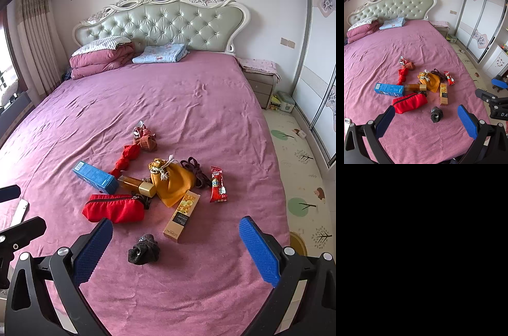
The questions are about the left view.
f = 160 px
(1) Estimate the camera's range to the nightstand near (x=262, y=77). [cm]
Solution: 121.7 cm or so.
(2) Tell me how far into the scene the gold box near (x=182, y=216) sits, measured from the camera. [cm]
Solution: About 34.5 cm.
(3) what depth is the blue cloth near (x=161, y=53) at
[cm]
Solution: 122.7 cm, roughly.
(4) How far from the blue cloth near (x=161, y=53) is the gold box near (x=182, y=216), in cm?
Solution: Around 149.6 cm, point to point.
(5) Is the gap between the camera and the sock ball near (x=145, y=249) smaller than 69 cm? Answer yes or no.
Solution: Yes.
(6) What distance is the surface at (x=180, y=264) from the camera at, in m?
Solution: Looks like 0.307 m.
